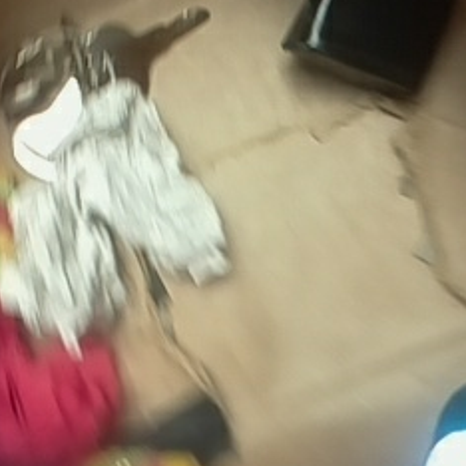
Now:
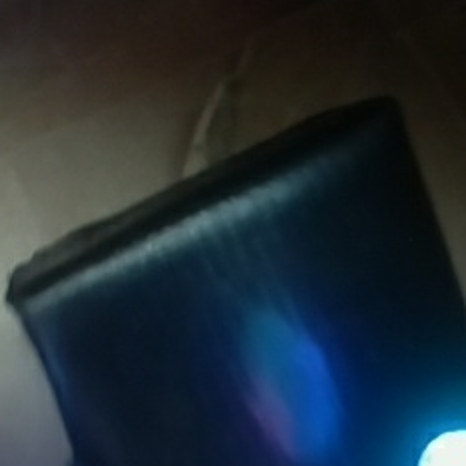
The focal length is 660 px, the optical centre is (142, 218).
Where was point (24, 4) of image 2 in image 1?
out of view
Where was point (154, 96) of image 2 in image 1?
out of view
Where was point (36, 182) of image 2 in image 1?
out of view
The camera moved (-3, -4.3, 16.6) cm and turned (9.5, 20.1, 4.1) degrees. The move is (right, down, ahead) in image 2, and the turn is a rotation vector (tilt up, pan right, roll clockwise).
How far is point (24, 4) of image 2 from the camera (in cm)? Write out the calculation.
Same point in image 1: out of view, so can't triangulate
Depth by eye ≈ 10.1 cm
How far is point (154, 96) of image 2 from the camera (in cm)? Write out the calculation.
Same point in image 1: out of view, so can't triangulate
Depth by eye ≈ 10.4 cm
